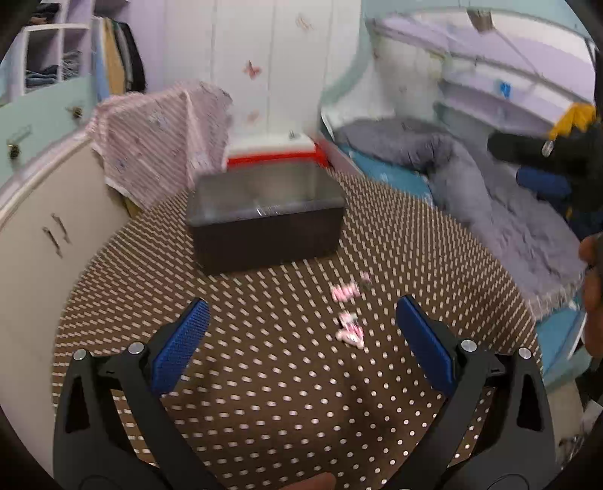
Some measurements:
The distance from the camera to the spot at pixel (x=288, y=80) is 1370 mm.
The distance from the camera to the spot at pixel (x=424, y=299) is 202 mm.
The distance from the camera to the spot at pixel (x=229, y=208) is 275 mm.
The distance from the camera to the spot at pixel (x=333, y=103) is 1521 mm.
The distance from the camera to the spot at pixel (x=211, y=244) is 192 mm.
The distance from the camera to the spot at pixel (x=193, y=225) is 174 mm.
